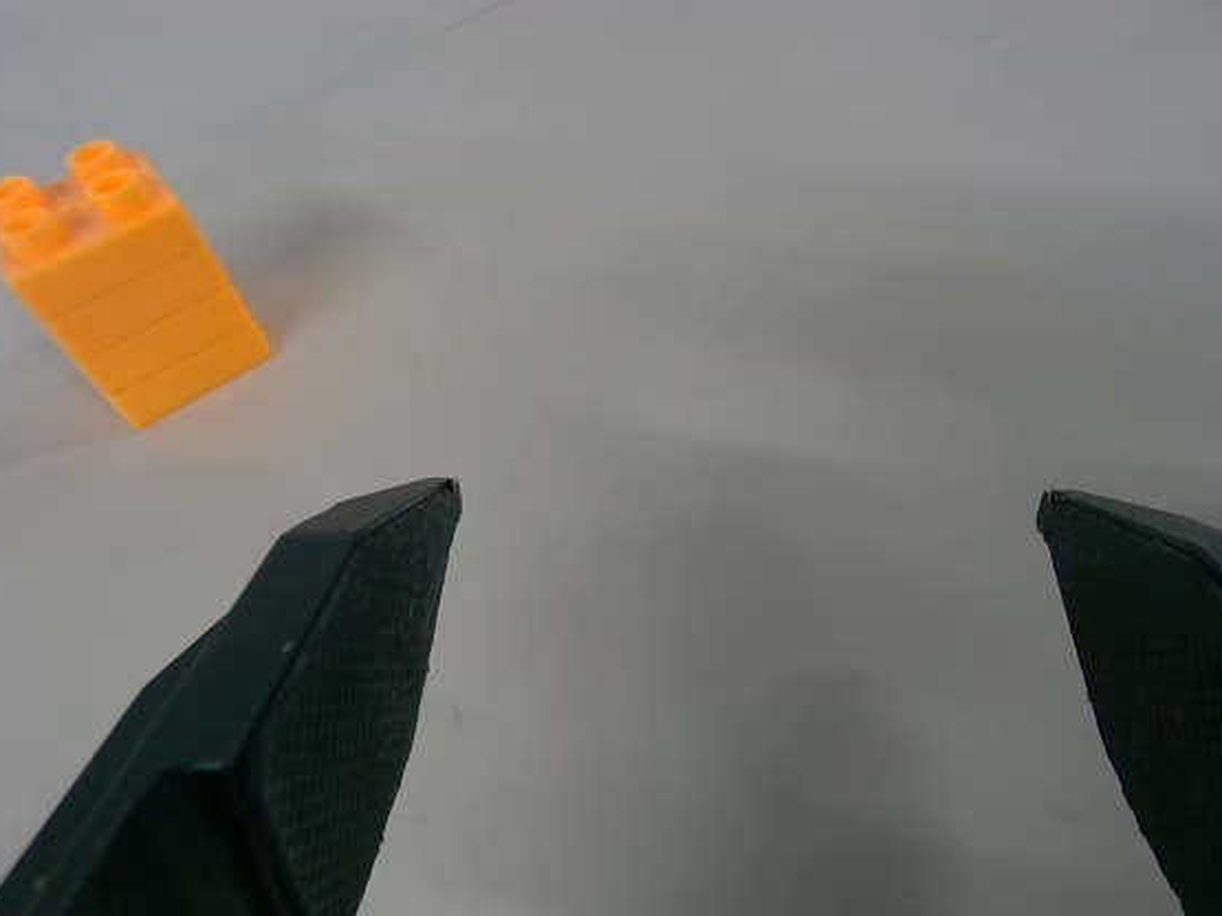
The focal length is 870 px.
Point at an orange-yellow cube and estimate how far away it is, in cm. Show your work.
Location: (106, 258)
Edge pixels: (55, 183), (192, 396)
Size in the image = √((192 − 55)² + (396 − 183)²) = 253 px
Actual size ≈ 4.9 cm
Depth = focal length × actual size ÷ size in the image = 870 × 4.9 ÷ 253 = 16.8 cm
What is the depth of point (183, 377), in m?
0.185
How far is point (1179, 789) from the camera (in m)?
0.073
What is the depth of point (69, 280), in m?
0.163
